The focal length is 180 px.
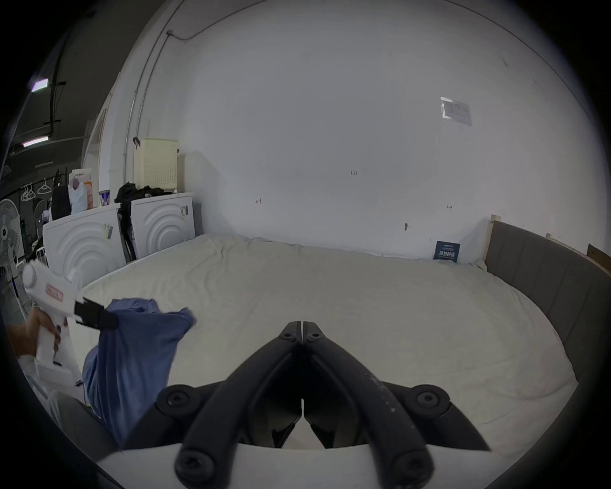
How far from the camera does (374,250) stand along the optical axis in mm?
1062

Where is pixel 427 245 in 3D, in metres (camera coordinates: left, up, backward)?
(-0.747, -0.001, -0.948)

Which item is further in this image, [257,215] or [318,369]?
[257,215]

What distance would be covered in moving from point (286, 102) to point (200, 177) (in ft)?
3.127

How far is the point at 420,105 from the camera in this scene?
726 millimetres

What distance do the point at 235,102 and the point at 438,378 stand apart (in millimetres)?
1825

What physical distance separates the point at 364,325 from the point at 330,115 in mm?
1115

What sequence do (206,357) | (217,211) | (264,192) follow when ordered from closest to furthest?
(206,357) < (264,192) < (217,211)

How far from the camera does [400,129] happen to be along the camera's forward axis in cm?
82.1

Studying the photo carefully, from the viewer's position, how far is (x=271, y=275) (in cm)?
70.3

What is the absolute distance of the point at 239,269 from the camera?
73.5 cm

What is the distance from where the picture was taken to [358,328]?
426 mm

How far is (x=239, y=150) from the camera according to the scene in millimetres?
1168

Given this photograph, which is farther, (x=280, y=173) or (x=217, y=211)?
(x=217, y=211)

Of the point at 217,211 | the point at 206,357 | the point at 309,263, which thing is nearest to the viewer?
the point at 206,357

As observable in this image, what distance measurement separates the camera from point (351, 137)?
3.036 feet

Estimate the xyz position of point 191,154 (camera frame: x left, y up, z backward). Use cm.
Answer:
(105.6, 83.8, -132.3)

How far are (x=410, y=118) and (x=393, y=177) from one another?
0.403 m

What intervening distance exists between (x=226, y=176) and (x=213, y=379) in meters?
1.352

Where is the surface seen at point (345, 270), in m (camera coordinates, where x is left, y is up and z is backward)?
(-0.173, -0.112, -0.779)

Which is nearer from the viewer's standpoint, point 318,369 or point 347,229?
point 318,369

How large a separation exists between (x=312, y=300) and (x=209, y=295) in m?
0.342

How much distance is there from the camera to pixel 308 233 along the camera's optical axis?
1.165 m
